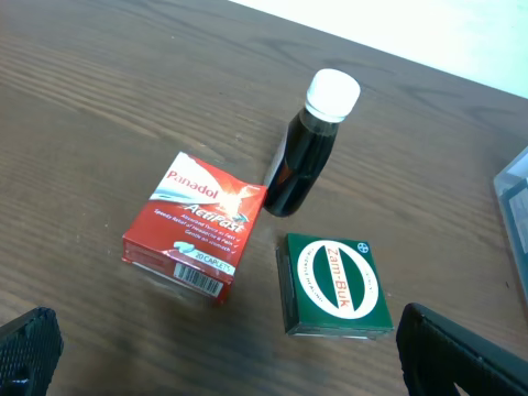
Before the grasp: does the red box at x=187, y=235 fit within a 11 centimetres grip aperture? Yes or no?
Yes

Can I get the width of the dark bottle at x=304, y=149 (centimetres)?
~3.3 centimetres

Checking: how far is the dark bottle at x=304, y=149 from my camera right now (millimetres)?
~241 millimetres

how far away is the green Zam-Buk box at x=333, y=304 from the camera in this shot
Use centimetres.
~22.0 centimetres

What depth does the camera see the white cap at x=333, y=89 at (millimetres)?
~219 millimetres

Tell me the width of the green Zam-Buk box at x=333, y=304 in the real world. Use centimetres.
~6.5 centimetres

